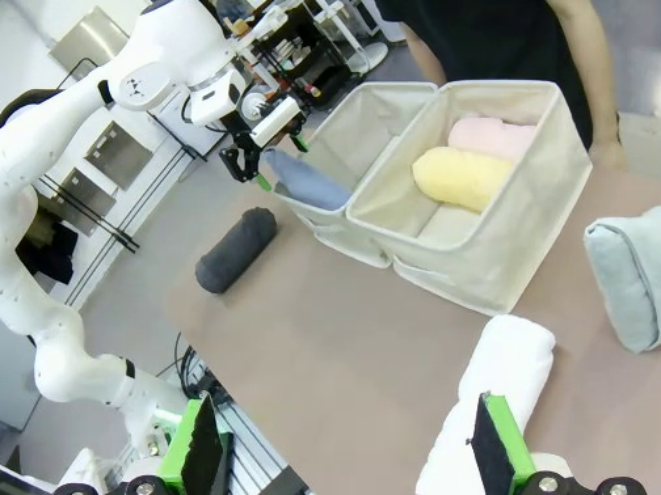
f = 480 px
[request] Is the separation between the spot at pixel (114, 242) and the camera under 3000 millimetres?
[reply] no
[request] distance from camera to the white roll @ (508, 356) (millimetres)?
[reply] 461 millimetres
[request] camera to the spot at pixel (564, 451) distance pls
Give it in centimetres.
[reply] 42.6 centimetres
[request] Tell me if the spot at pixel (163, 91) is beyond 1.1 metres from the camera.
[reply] no
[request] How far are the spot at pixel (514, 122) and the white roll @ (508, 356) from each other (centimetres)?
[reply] 37.1 centimetres
